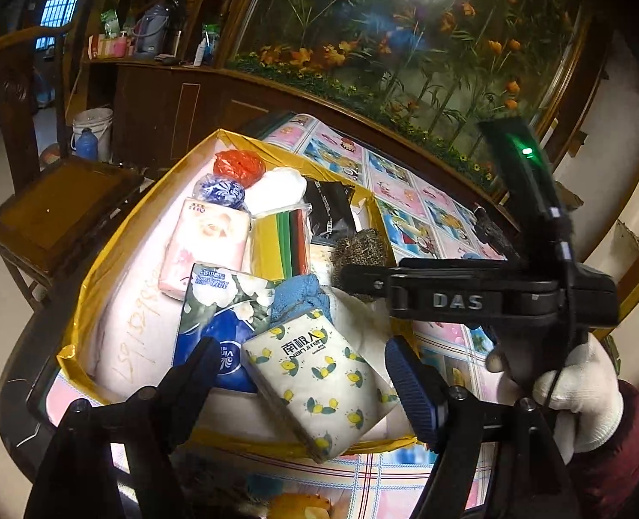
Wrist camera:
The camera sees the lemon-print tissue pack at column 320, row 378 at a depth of 0.116 meters.
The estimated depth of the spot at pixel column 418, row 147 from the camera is 1.283 meters.
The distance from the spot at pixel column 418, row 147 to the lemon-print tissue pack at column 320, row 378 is 1.452 meters.
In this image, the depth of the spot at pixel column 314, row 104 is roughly 1.168 meters.
